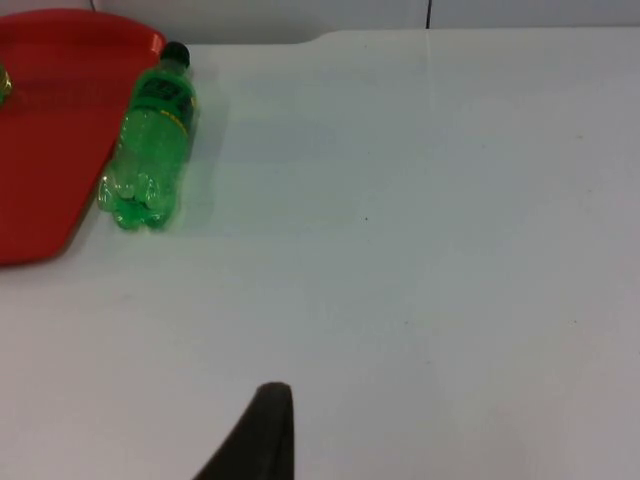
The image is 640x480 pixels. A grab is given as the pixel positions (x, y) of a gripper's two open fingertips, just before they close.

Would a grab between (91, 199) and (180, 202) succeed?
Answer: No

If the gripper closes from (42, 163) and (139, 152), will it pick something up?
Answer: No

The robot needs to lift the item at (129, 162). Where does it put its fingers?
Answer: [[114, 145], [194, 144]]

